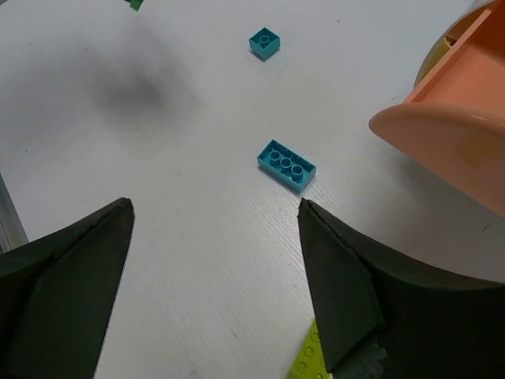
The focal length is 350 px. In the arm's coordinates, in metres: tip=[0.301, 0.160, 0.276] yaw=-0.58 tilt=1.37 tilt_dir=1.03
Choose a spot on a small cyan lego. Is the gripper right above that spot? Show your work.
Small cyan lego: at (264, 42)
Spot straight below the gripper: (263, 293)
Error right in the picture ≈ 0.016 m
Error up in the picture ≈ 0.332 m
Picture right, in the arm's axes = (cos(yaw), sin(yaw)) = (cos(-0.58), sin(-0.58)) = (0.836, -0.548)
Picture up, in the arm's axes = (-sin(yaw), cos(yaw)) = (0.548, 0.836)
Move = error right × picture right + error up × picture up = 0.016 × (0.836, -0.548) + 0.332 × (0.548, 0.836) = (0.195, 0.269) m
Goal = tip + move = (0.301, 0.160) + (0.195, 0.269) = (0.496, 0.429) m
Distance to move = √(0.195² + 0.269²) = 0.332 m
Lined up (within 0.02 m)? 0.332 ≥ 0.02, so no
